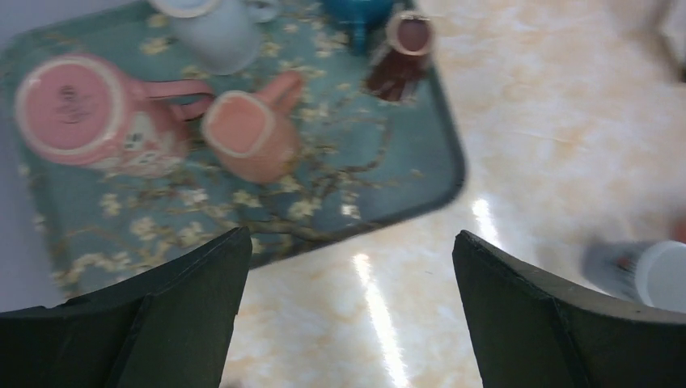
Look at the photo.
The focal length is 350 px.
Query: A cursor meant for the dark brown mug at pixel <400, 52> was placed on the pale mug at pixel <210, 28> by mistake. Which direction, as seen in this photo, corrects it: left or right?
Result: Right.
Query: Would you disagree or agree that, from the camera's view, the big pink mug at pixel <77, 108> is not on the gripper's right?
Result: Agree.
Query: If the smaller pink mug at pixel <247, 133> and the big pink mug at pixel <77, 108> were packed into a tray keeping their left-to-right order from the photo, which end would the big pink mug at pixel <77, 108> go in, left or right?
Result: Left.
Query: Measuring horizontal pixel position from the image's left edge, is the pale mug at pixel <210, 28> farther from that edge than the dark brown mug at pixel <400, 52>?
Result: No.
